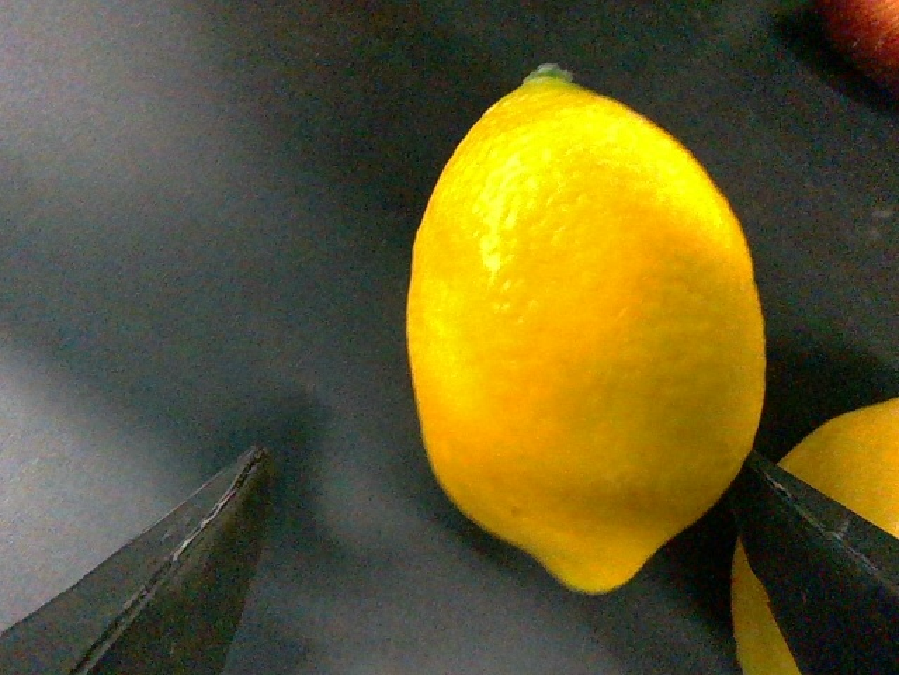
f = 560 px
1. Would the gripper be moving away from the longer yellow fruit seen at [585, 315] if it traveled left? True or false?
true
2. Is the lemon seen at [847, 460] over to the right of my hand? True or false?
true
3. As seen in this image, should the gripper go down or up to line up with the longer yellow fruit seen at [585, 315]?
up
